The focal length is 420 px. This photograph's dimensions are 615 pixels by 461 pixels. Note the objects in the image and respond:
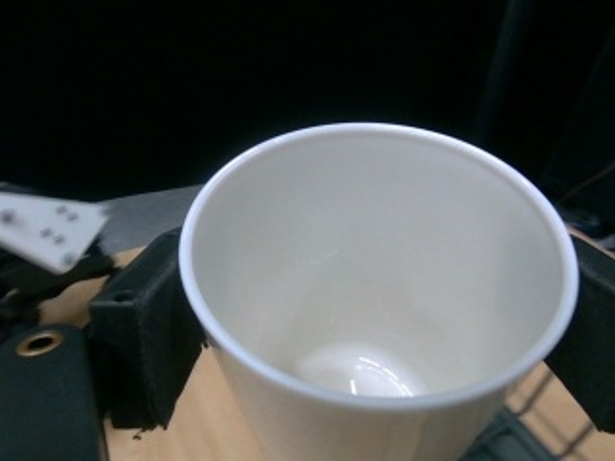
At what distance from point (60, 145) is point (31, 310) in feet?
1.79

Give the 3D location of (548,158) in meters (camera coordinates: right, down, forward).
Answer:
(0.837, -0.250, 1.415)

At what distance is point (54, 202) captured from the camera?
249 millimetres

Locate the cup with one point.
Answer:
(375, 289)

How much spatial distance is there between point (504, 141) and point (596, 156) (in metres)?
0.30

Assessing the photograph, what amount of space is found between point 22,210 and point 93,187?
59.1cm

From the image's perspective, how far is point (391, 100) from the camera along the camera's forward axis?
1017 millimetres

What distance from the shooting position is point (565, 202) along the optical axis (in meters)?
1.44

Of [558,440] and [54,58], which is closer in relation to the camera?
[558,440]

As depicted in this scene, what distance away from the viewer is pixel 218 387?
296 mm

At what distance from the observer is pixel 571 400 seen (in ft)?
0.93

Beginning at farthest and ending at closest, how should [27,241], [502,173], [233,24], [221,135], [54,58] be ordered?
[221,135] > [233,24] > [54,58] > [27,241] > [502,173]

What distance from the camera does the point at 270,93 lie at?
2.784 ft

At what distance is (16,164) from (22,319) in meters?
0.55

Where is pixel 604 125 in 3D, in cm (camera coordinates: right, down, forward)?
(91.7, -32.4, 125.1)

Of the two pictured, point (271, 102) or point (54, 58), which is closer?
point (54, 58)

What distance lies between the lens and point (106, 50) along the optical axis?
0.67 meters

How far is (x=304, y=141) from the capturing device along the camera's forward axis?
9.3cm
